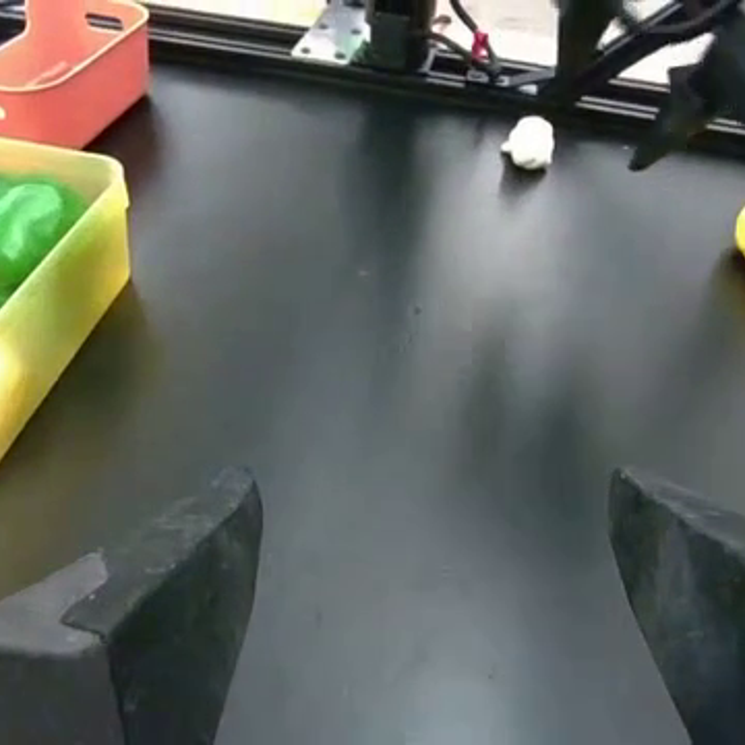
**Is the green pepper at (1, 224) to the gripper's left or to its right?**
Left

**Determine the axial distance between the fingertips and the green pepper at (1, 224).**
0.218 m

